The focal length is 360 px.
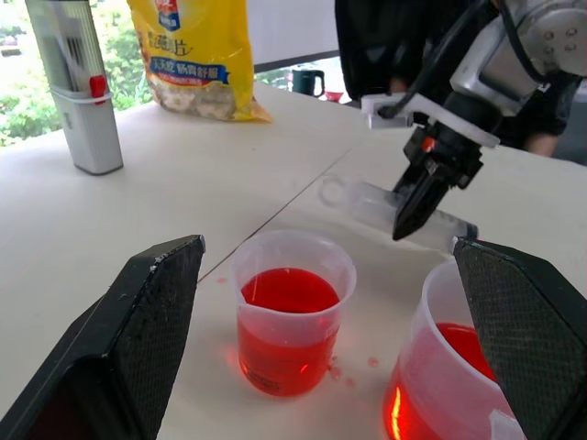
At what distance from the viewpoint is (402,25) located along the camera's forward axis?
97.0 centimetres

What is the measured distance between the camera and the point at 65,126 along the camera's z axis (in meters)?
0.431

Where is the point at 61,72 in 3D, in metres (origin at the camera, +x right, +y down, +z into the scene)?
(-0.251, -0.165, 0.393)

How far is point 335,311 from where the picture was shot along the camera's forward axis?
201 mm

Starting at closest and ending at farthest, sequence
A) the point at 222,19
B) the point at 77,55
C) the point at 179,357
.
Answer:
the point at 179,357
the point at 77,55
the point at 222,19

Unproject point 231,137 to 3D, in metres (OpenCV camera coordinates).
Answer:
(-0.094, -0.137, 0.575)

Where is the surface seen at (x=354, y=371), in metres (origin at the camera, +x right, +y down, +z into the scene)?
(0.046, 0.107, 0.259)

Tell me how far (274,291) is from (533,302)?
0.193m

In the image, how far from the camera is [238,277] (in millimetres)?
233

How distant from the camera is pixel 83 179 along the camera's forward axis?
17.35 inches

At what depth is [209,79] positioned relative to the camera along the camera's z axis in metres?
0.568

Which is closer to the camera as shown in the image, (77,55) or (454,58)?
(454,58)

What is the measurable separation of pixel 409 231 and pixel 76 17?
402mm

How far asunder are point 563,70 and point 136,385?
1.005 ft

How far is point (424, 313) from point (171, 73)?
0.555 m

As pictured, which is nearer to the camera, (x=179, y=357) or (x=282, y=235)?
(x=179, y=357)

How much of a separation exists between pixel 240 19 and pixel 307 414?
21.07 inches

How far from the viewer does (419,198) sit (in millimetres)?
294

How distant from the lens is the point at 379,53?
3.352 feet

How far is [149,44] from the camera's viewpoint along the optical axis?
1.866 feet

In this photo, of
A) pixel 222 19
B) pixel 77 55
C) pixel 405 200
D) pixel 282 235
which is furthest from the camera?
pixel 222 19

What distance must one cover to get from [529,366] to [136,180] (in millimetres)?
455

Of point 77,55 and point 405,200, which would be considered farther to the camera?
point 77,55
